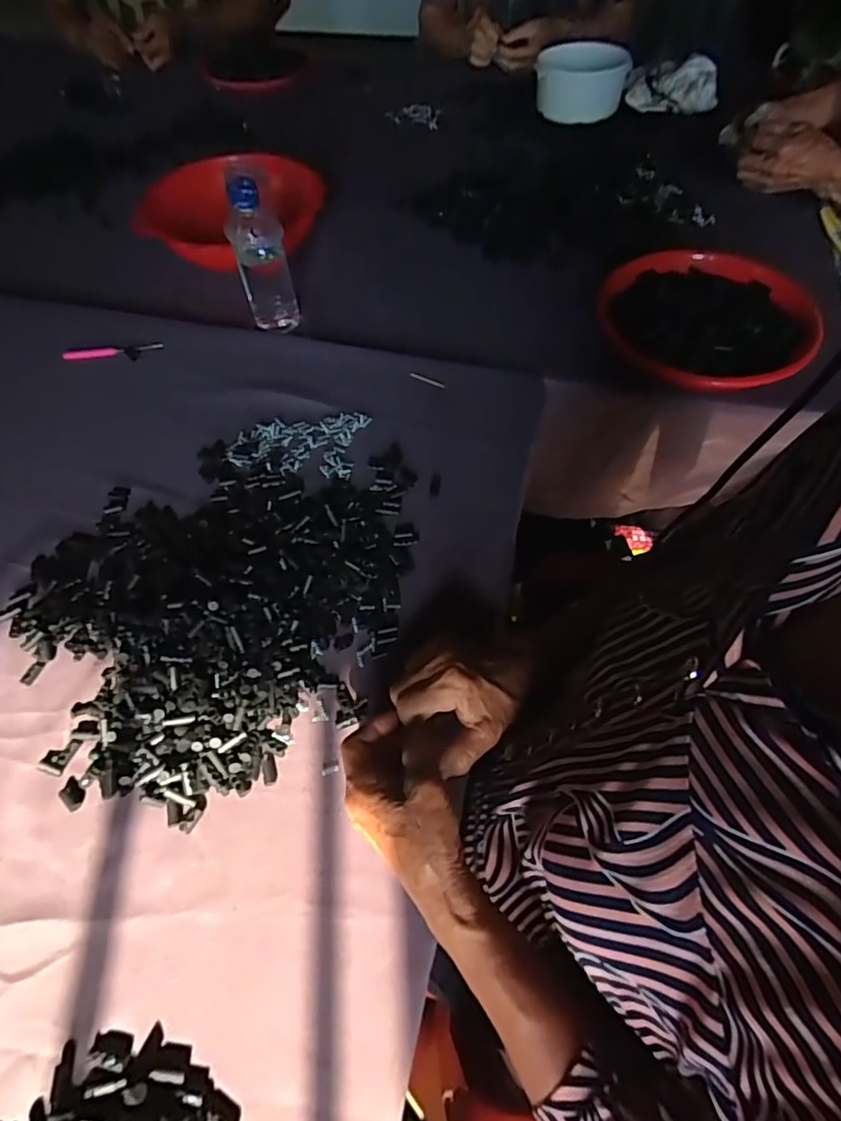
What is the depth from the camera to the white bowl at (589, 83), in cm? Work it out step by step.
Edges: (534, 67), (632, 67)
Physical span across the view ≈ 16.8 cm
Span in the image = 632 - 534 = 98 px
Focal length ≈ 570 px
Distance from the camera = focal length * physical span / span in the image = 570 * 16.8 / 98 = 97.7 cm
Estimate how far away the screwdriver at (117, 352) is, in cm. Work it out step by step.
Edges: (61, 357), (162, 349)
Physical span across the view ≈ 12.4 cm
Span in the image = sqrt((162 - 61)^2 + (357 - 349)^2) = 101 px
Distance from the camera = focal length * physical span / span in the image = 570 * 12.4 / 101 = 70.0 cm
